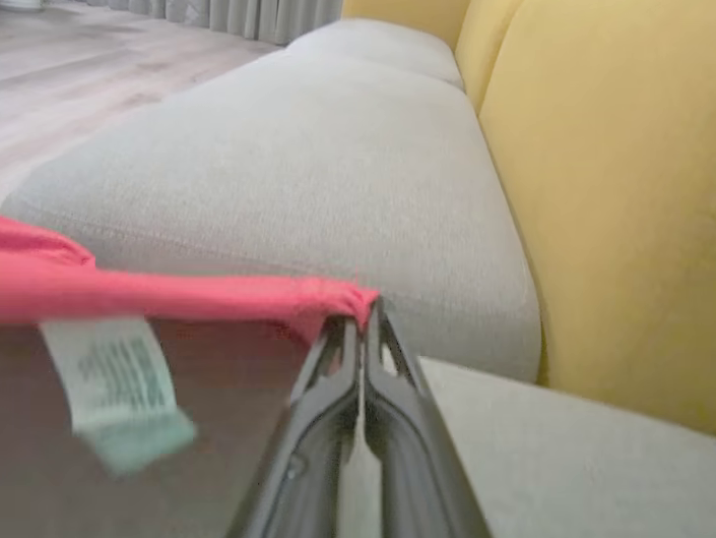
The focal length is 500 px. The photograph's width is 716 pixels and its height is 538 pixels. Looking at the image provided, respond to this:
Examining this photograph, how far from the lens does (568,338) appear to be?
47.3 centimetres

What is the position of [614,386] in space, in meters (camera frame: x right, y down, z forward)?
(0.219, 0.101, 0.424)

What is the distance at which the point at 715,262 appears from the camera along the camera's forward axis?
35.5cm

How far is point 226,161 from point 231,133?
8.2cm

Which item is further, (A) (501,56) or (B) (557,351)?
(A) (501,56)

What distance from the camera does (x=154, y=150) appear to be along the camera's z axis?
54.8cm

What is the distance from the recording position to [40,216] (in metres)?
0.46

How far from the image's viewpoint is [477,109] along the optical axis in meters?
1.38

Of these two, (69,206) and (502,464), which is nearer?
(502,464)

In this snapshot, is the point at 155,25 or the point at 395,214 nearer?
the point at 395,214

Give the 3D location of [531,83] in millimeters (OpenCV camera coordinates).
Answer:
(299, -319, 863)

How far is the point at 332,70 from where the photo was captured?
105.7cm

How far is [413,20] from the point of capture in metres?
2.37

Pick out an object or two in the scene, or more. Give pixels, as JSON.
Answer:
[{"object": "white care label", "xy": [118, 392]}]

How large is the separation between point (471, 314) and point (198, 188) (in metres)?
0.29

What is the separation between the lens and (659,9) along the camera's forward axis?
493 mm

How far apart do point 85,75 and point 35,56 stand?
31.6 cm

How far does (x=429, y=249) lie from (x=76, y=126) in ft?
4.62
